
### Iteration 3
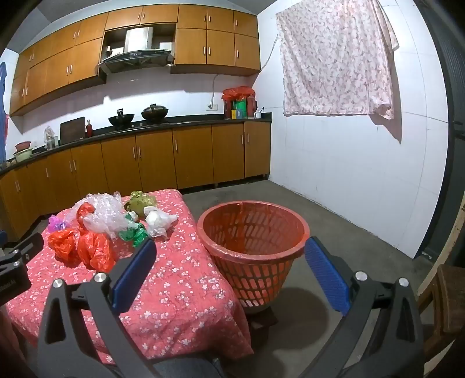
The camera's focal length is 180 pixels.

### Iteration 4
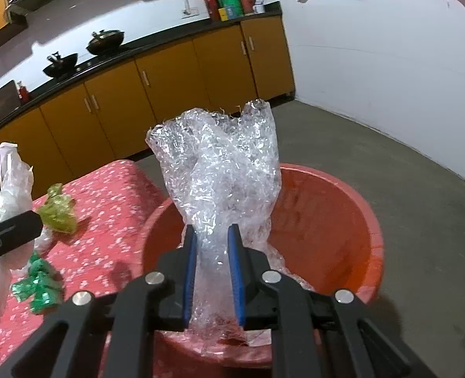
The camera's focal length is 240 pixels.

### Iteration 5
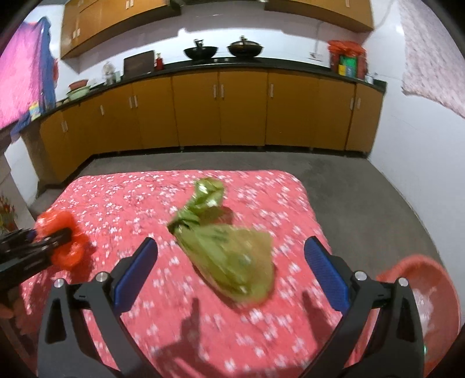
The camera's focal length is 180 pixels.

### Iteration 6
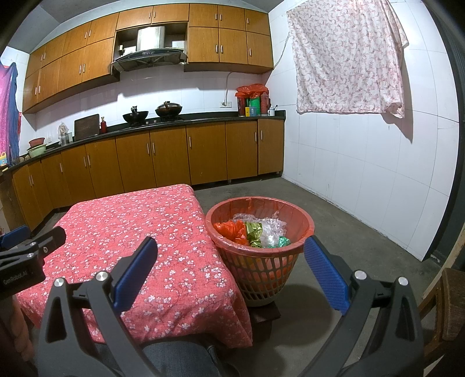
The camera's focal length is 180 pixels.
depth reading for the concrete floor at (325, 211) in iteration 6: 1.36 m
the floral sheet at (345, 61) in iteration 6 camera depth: 0.93 m
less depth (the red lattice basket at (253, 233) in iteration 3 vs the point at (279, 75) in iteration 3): the red lattice basket at (253, 233) in iteration 3
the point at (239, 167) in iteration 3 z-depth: 2.03 m
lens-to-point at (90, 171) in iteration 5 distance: 1.41 m
